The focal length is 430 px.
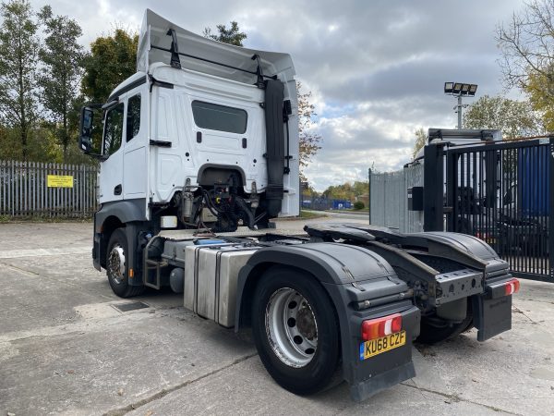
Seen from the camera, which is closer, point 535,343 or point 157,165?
point 535,343

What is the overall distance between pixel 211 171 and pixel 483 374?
404cm

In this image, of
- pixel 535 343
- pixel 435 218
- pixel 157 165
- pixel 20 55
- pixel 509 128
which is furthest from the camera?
pixel 509 128

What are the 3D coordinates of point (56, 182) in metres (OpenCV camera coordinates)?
(-8.96, -1.03, 17.42)

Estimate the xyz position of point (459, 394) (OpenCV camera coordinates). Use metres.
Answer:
(1.37, 1.40, 3.22)

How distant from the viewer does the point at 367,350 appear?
2664 mm

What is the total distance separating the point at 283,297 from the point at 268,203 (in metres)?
3.22

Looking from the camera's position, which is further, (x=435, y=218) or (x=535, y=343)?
(x=435, y=218)

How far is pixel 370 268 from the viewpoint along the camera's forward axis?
297cm

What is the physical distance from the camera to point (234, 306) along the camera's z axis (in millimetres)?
3838

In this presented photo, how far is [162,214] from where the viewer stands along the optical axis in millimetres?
5898

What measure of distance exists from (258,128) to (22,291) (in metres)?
4.21

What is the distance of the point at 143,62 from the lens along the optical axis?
5.67m

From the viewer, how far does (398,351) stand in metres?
2.82

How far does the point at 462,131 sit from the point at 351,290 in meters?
10.3

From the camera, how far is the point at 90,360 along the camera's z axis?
3764 mm

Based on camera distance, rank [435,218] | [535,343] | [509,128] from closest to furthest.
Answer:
[535,343] < [435,218] < [509,128]

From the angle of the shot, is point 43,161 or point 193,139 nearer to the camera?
point 193,139

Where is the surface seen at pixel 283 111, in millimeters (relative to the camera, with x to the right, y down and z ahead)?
(106, -1478, 6559)

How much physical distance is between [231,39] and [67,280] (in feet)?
58.1

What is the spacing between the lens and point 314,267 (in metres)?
2.89

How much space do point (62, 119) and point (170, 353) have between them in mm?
20676

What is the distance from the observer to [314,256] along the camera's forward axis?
293 cm
